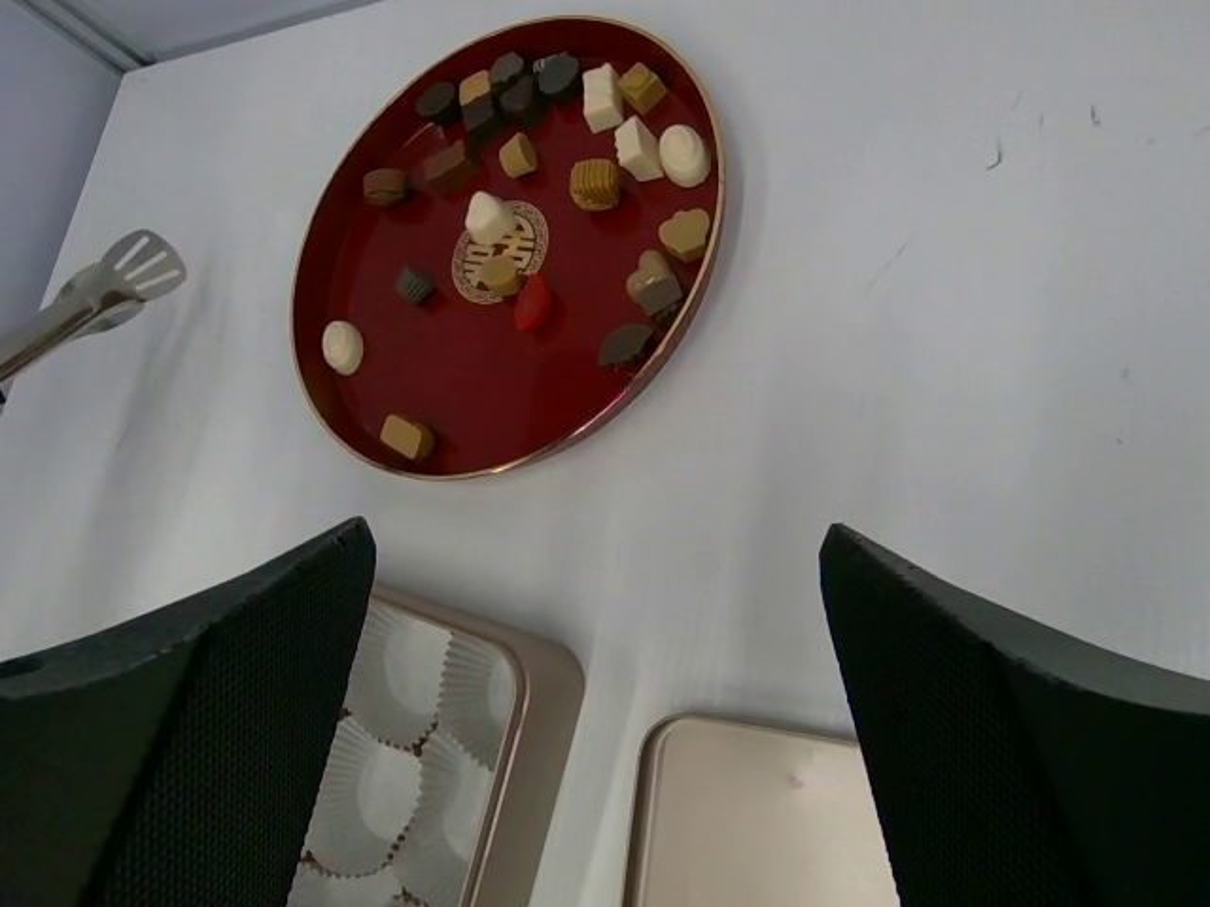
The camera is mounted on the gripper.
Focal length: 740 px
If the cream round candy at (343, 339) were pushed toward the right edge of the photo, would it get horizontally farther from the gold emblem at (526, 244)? no
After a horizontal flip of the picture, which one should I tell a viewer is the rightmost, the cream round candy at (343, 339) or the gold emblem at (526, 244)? the cream round candy
